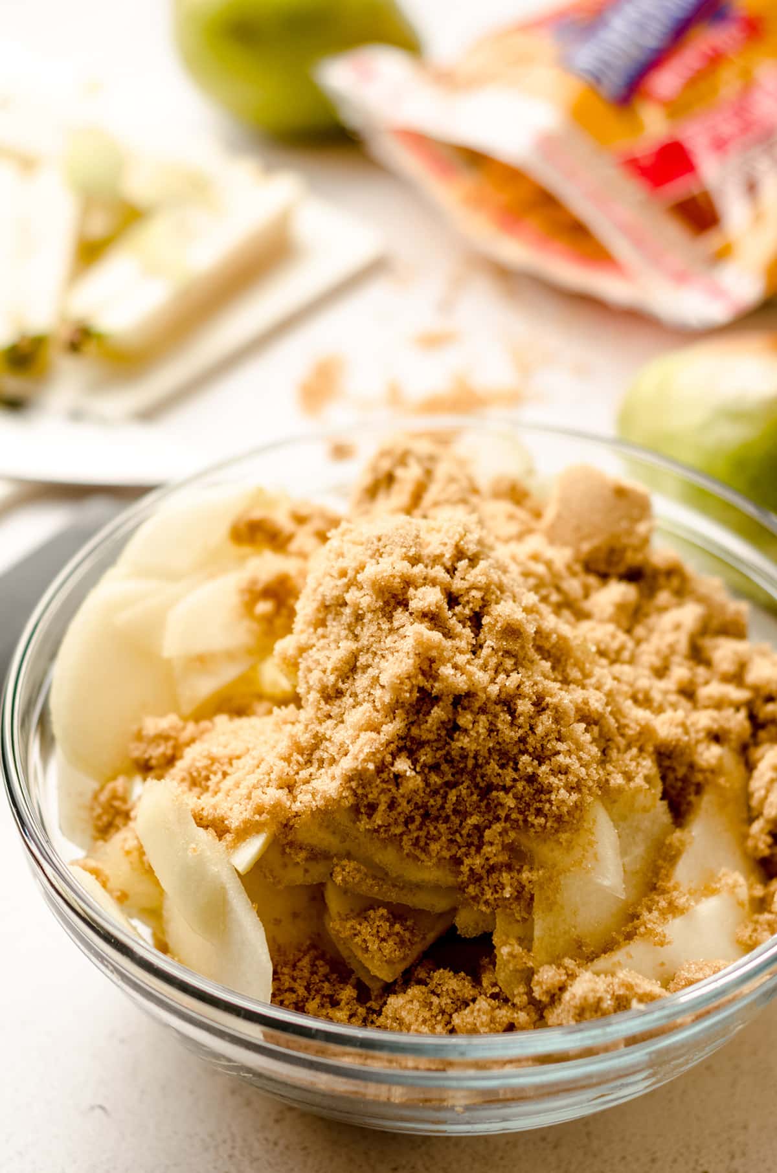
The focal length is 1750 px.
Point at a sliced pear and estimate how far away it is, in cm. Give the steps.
Position in the image: (177, 267)
Edge pixels: (69, 342), (300, 184)
Size in pixels = √((300 - 69)² + (342 - 184)²) = 280 px
True size ≈ 9.5 cm
Depth = focal length × true size / size in pixels = 1750 × 9.5 / 280 = 59.4 cm
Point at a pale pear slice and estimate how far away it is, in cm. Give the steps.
Position in the image: (203, 895)
Edge pixels: (147, 782), (264, 1001)
Size in pixels = √((264 - 147)² + (1001 - 782)²) = 248 px
True size ≈ 4.6 cm
Depth = focal length × true size / size in pixels = 1750 × 4.6 / 248 = 32.5 cm
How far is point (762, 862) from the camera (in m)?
0.357
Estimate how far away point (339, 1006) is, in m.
0.329
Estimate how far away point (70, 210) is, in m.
0.601
